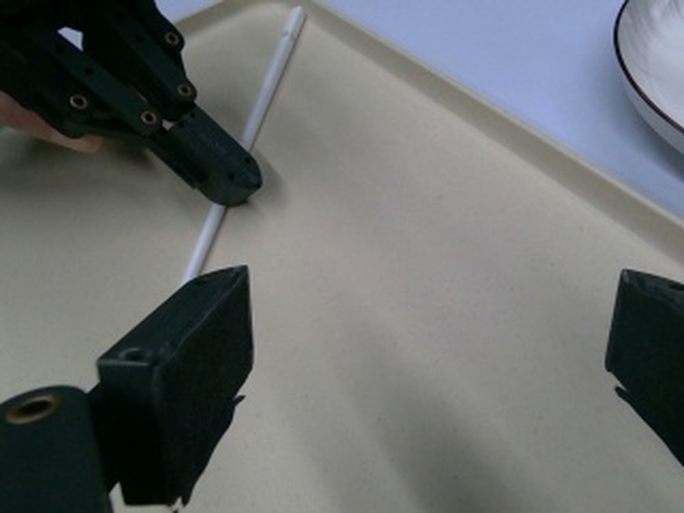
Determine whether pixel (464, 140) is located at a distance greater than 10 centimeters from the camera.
yes
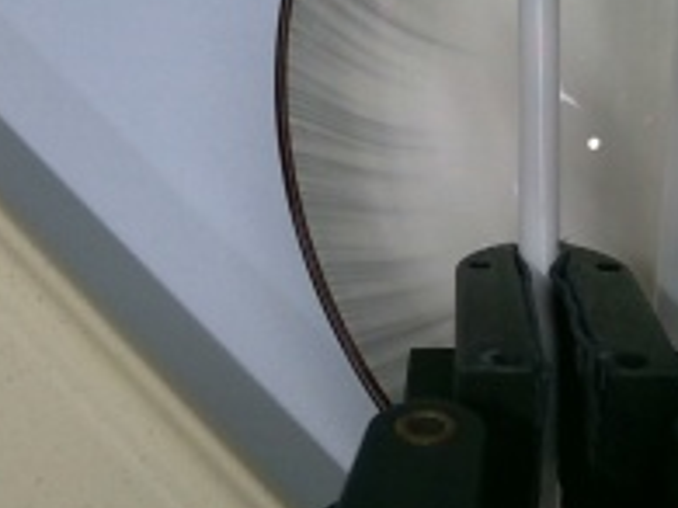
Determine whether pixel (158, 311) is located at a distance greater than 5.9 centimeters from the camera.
yes
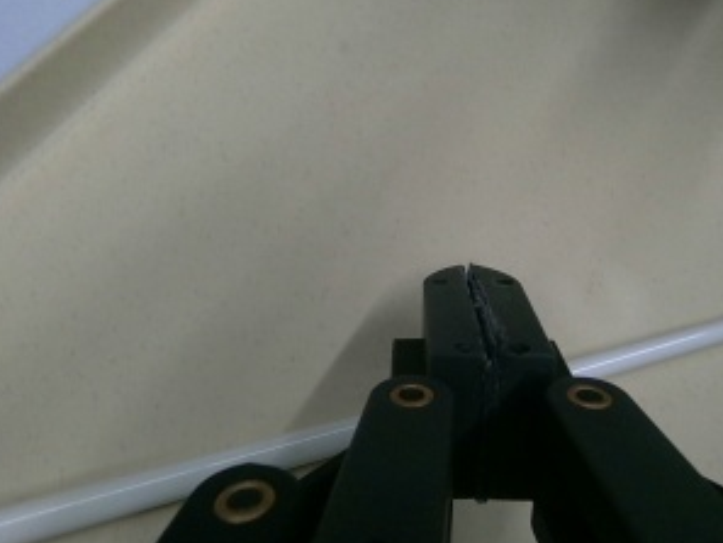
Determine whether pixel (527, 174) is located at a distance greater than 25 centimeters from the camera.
no
